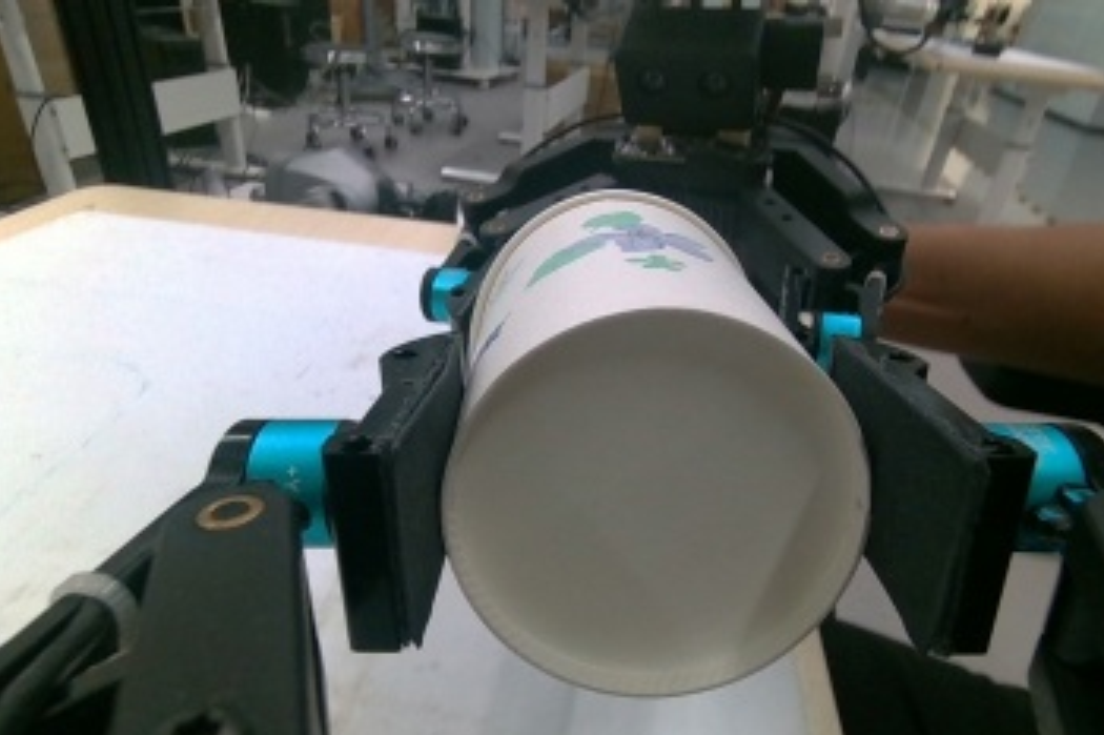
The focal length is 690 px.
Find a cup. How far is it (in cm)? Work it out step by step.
Pixel: (657, 506)
Edge pixels: (464, 585), (790, 335)
Size in pixels = sqrt((790 - 464)**2 + (585 - 335)**2) = 411 px
Actual size ~ 5.1 cm
Distance = focal length * actual size / size in pixels = 690 * 5.1 / 411 = 8.6 cm
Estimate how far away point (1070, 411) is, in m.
0.345
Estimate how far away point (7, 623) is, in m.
0.220
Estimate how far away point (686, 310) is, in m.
0.080
